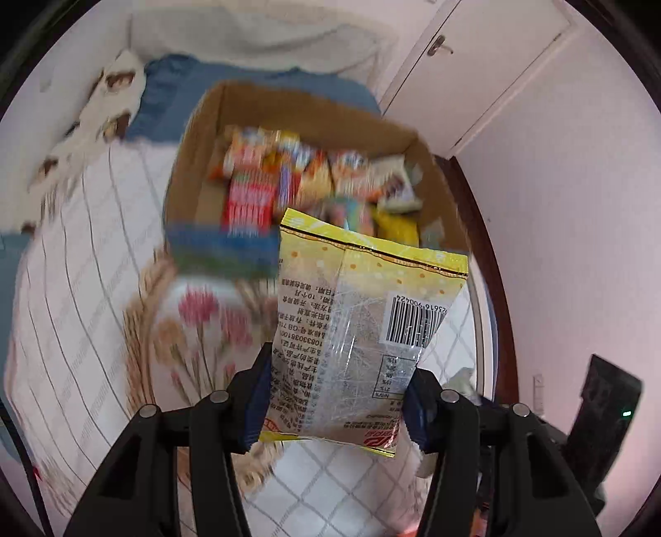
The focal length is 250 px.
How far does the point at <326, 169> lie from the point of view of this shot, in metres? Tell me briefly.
From the lens, the point at <326, 169> is about 0.357 m away.
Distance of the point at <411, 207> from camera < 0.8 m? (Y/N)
Y
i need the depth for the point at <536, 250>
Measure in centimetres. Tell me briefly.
In camera coordinates, the point at <536, 250> has a depth of 130.8 cm.
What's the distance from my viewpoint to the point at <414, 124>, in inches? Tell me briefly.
In this image, the depth of the point at <414, 124> is roughly 63.9 in.
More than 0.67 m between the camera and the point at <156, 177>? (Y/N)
N
